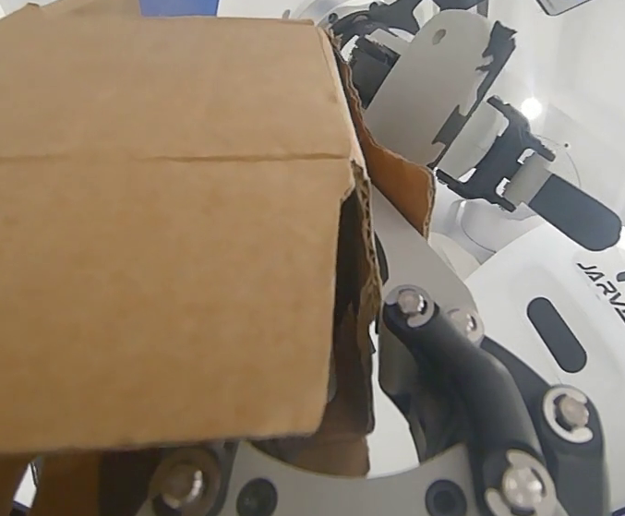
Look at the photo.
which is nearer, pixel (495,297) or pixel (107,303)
pixel (107,303)
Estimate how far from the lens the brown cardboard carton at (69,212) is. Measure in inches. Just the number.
3.0
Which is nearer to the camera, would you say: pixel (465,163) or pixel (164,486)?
pixel (164,486)
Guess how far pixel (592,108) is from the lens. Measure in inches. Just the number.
168.6
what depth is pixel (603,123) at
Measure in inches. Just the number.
167.1
